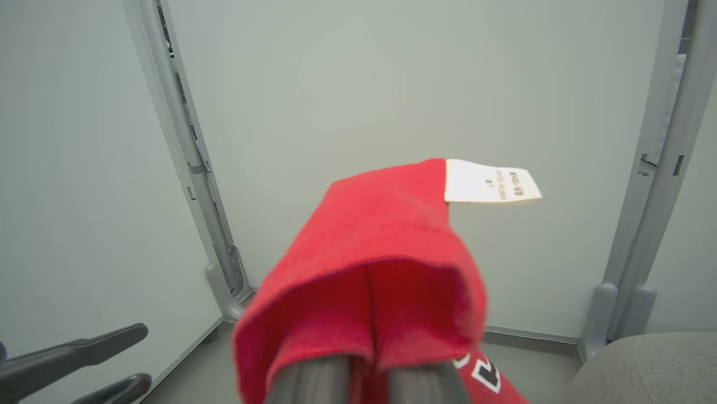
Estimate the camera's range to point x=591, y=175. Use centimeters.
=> 50.1 centimeters
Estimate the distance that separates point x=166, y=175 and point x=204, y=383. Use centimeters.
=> 55.6 centimeters
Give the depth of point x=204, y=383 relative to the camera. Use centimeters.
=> 72.1 centimeters
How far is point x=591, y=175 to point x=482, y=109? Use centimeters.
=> 23.9 centimeters
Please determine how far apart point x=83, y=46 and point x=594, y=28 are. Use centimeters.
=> 91.1 centimeters
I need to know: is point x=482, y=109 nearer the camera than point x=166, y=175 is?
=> yes
